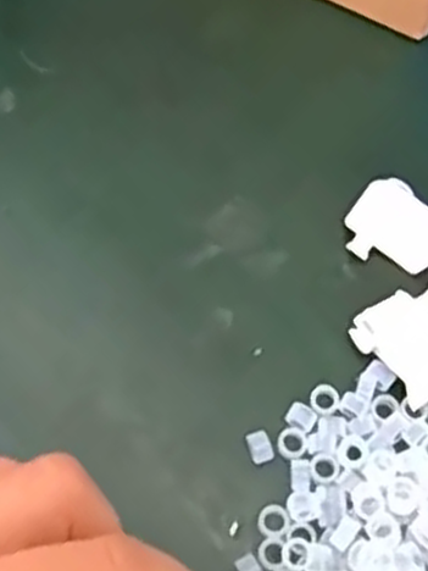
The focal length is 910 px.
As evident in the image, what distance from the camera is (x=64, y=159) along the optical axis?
0.31m

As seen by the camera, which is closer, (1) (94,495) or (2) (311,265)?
(1) (94,495)

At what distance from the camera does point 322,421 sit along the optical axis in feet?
0.90

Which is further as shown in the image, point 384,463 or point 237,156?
point 237,156

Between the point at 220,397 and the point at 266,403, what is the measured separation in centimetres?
1.5

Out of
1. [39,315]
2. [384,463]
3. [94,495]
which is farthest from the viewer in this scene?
[39,315]

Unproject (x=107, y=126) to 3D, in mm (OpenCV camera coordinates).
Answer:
(-38, -57, 320)

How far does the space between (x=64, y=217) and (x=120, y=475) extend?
0.09 meters

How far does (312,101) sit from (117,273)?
9.6 centimetres

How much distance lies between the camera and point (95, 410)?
0.935ft

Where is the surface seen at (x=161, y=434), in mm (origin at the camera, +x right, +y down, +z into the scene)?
(-16, 44, 281)

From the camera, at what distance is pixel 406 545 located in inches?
10.11

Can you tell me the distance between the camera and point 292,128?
321 mm

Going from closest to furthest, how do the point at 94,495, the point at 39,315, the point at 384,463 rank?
the point at 94,495
the point at 384,463
the point at 39,315

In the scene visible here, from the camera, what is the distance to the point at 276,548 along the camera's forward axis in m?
0.26

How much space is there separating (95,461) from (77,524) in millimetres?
73

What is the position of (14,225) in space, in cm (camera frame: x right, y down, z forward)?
(-6.7, -2.0, 30.4)

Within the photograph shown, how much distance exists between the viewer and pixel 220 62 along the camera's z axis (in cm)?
33.2

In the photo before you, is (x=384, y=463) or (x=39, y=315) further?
(x=39, y=315)

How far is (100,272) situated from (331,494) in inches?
3.92

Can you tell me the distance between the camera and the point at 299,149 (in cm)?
31.7

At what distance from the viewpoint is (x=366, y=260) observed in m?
0.30

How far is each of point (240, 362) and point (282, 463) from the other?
0.03m
